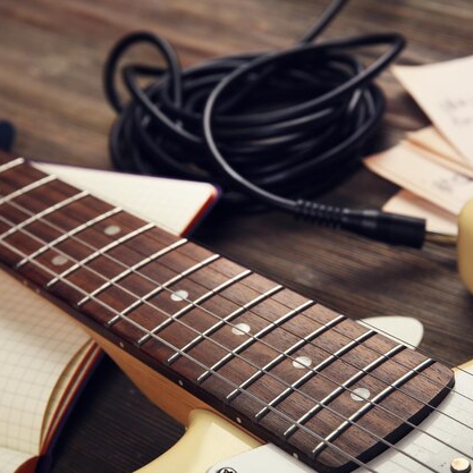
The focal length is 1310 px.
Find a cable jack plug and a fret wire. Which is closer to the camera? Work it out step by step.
Cable jack plug: pixel (365, 222), depth ≈ 55.1 cm
Fret wire: pixel (340, 390), depth ≈ 43.7 cm
Comparison: 43.7 < 55.1
Answer: fret wire
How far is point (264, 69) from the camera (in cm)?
64.5
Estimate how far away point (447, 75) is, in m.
0.655
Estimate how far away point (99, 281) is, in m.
0.490
